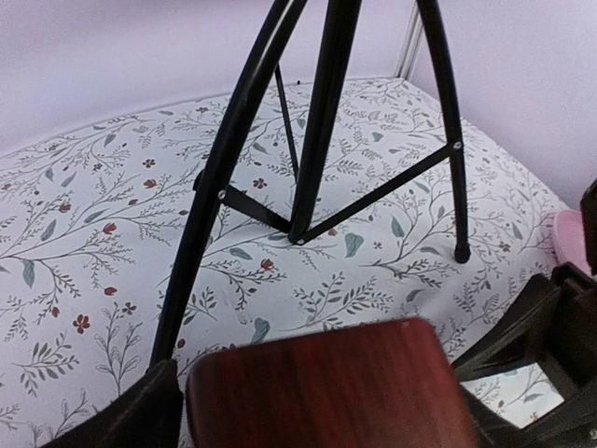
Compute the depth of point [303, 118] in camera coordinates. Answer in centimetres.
About 48 cm.
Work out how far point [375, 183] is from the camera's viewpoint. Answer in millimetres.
About 388 mm.
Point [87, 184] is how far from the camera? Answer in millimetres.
About 322 mm.
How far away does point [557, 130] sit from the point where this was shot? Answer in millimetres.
About 450 mm.
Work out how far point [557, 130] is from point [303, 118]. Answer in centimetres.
About 49 cm.
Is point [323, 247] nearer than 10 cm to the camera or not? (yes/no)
No.
